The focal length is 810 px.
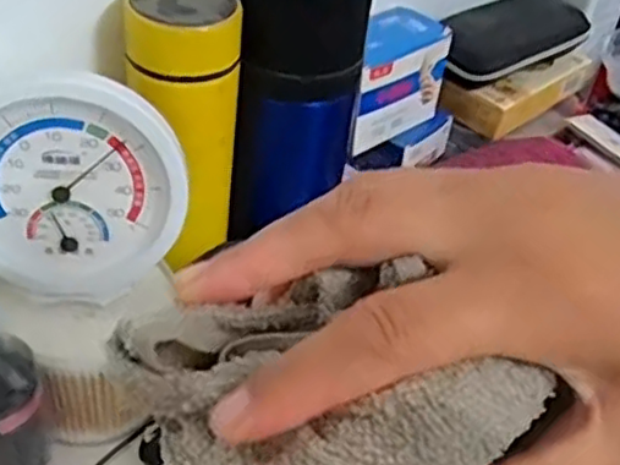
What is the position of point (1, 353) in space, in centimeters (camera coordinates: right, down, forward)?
(-15.4, 6.0, 39.7)

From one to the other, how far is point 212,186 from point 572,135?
1.078ft

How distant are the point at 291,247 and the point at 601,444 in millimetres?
86

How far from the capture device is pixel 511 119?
2.357 feet

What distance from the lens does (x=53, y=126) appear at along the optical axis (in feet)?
1.339

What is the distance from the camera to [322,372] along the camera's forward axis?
0.600ft

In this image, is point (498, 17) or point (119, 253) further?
point (498, 17)

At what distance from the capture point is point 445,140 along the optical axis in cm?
65.9

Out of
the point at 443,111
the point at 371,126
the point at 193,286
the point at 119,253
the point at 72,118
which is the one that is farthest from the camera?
the point at 443,111

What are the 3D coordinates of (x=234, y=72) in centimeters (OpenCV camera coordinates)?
(-4.3, -9.0, 45.5)

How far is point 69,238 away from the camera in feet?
1.446

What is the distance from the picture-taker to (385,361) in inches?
6.91

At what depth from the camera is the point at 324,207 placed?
0.199 meters

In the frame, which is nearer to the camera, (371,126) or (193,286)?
(193,286)

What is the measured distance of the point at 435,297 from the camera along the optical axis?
18.2 centimetres

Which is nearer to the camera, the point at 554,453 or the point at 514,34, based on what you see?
the point at 554,453

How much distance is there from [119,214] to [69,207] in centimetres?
2.7

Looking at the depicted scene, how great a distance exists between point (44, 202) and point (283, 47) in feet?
0.522

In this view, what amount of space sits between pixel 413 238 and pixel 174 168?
248 millimetres

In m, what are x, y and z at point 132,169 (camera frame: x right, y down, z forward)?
(-0.095, -0.034, 0.428)

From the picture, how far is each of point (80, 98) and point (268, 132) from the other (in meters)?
0.131

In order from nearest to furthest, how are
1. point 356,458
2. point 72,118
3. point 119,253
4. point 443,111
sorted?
point 356,458
point 72,118
point 119,253
point 443,111

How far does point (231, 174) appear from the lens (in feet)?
1.645
